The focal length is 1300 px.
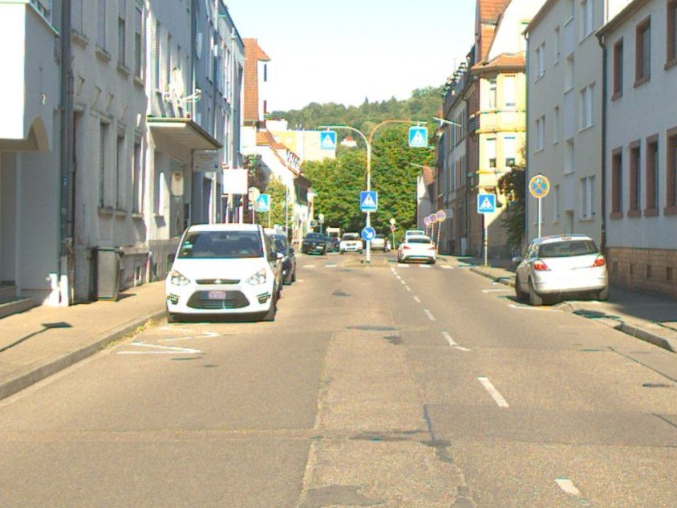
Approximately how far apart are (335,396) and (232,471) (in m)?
3.64

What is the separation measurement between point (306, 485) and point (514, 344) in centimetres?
1040

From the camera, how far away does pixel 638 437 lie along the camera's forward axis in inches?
379

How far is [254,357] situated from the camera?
15.8 meters

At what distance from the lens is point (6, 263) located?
76.8ft

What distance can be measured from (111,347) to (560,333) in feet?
22.7

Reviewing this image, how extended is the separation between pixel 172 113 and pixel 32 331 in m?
21.2

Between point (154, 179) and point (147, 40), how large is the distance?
430cm

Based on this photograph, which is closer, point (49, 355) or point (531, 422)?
point (531, 422)

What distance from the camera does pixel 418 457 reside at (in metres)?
8.59

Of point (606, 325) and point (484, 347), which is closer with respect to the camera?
point (484, 347)

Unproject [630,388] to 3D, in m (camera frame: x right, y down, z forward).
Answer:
(2.95, 1.29, 12.96)

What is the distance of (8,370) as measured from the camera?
43.8ft

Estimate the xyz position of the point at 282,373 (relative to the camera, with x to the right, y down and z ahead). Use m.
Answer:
(-0.58, 1.19, 13.65)

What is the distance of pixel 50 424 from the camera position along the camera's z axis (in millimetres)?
10426

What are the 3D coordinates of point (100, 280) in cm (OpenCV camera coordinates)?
(-479, 51, 2654)

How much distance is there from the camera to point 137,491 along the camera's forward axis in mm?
7545

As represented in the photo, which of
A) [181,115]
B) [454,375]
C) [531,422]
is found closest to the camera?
[531,422]

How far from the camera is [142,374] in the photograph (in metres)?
13.9

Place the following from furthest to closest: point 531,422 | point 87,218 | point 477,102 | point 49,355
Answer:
point 477,102
point 87,218
point 49,355
point 531,422

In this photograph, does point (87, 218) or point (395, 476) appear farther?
point (87, 218)

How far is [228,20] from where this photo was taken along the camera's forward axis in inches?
2272

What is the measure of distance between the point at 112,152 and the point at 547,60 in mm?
24114
